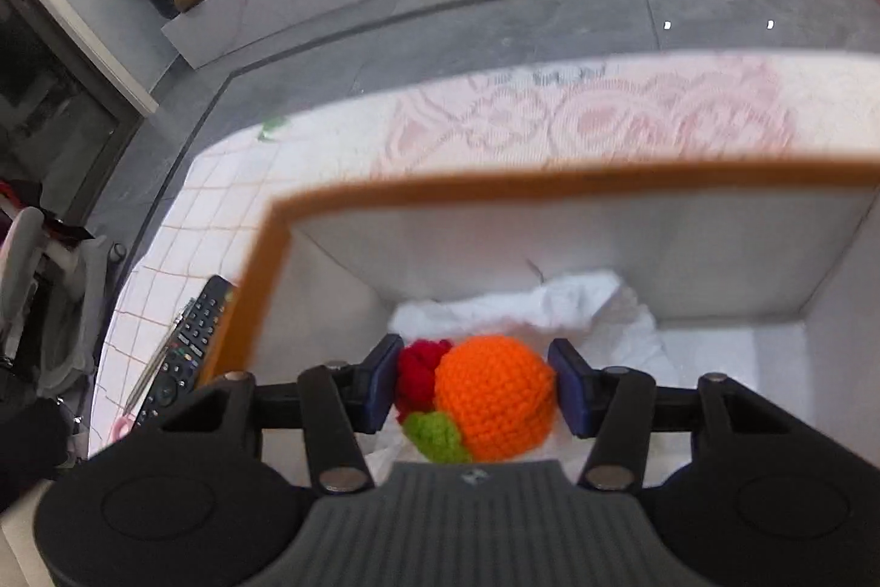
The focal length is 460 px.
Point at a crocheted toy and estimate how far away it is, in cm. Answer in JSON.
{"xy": [493, 385], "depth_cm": 10.3}
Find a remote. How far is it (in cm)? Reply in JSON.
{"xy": [186, 347], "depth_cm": 25.4}
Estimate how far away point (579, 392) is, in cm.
9.3
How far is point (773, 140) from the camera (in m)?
0.218
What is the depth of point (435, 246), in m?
0.153
